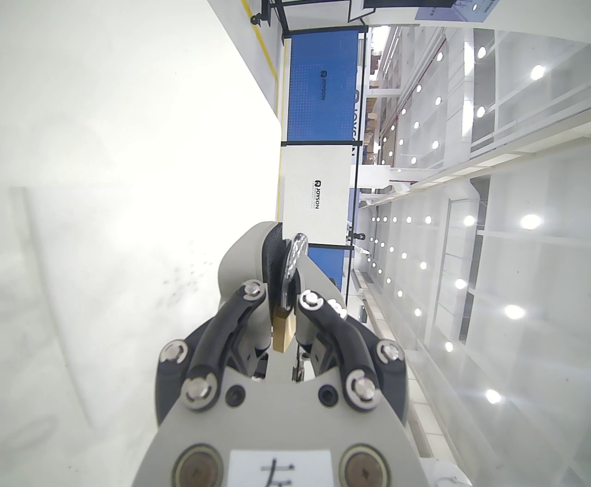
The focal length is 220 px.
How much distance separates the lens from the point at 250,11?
1759mm

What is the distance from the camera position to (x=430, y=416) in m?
4.126

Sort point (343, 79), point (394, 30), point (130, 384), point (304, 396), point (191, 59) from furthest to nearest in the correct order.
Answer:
point (394, 30) > point (343, 79) > point (191, 59) > point (130, 384) > point (304, 396)

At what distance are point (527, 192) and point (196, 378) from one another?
4.826 m

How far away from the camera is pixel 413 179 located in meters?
5.136

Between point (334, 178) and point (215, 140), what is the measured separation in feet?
9.034

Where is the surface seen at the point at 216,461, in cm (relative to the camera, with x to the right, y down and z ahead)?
(-1.6, 5.0, 4.8)

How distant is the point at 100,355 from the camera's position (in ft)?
0.571

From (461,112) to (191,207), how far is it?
5374 millimetres

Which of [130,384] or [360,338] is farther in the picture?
[130,384]

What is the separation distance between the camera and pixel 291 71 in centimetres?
278.4

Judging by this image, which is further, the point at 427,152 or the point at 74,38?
the point at 427,152

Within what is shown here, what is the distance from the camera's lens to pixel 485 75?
3.387 m

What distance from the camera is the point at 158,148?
8.30 inches

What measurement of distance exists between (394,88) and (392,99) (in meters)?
0.280

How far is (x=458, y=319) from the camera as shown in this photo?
13.914ft

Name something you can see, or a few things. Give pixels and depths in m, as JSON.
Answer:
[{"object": "padlock", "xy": [283, 329], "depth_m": 0.111}]

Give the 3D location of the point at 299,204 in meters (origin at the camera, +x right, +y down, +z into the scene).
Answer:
(0.178, -0.536, 3.010)
